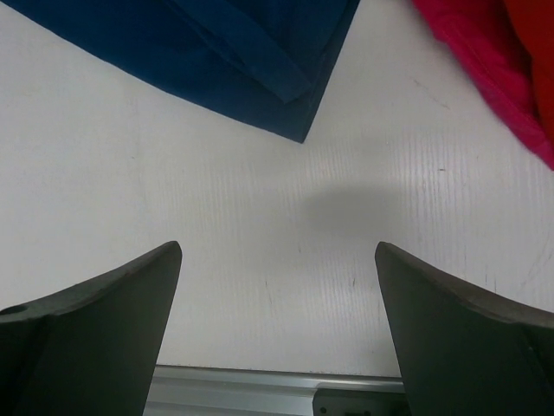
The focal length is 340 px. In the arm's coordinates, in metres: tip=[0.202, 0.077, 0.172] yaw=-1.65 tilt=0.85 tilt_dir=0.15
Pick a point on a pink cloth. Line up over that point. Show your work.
Pink cloth: at (486, 61)
Where the gripper would land: (321, 220)
Gap right in the picture ≈ 0.123 m
Gap up in the picture ≈ 0.121 m
Picture right, in the arm's axes = (cos(yaw), sin(yaw)) = (cos(-1.65), sin(-1.65)) = (-0.079, -0.997)
Picture up, in the arm's axes = (-sin(yaw), cos(yaw)) = (0.997, -0.079)
Move = gap right × picture right + gap up × picture up = 0.123 × (-0.079, -0.997) + 0.121 × (0.997, -0.079) = (0.111, -0.132) m
Goal = tip + move = (0.202, 0.077) + (0.111, -0.132) = (0.313, -0.055) m
Distance to move = √(0.111² + (-0.132)²) = 0.172 m
Lined up to begin with (within 0.02 m)? 0.172 ≥ 0.02, so no
